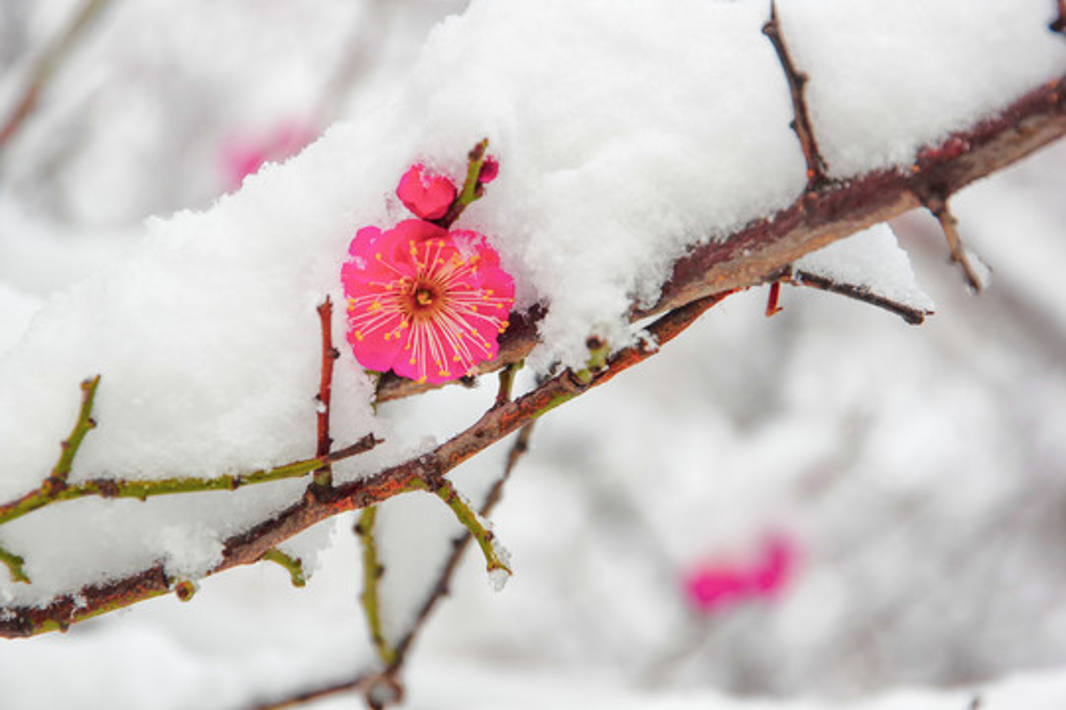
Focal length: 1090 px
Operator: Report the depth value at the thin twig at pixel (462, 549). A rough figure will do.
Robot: 0.20m
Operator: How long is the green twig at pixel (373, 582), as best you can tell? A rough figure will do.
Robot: 0.03m
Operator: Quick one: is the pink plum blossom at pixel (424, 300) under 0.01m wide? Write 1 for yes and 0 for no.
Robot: 0
